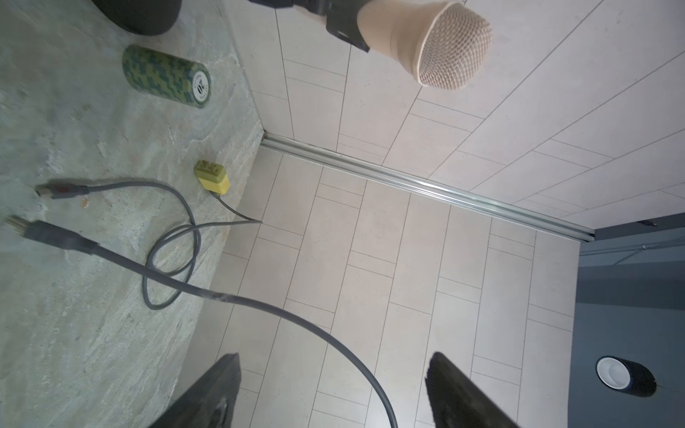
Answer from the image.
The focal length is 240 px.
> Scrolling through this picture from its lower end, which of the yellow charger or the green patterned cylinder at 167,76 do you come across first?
the yellow charger
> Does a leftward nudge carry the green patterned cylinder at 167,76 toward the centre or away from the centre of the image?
away from the centre
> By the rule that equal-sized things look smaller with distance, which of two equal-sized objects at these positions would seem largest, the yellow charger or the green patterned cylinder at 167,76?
the green patterned cylinder
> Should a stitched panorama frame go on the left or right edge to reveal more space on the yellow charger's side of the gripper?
left
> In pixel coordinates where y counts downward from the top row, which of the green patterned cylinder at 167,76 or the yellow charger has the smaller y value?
the green patterned cylinder
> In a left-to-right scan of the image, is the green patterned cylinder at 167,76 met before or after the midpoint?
before
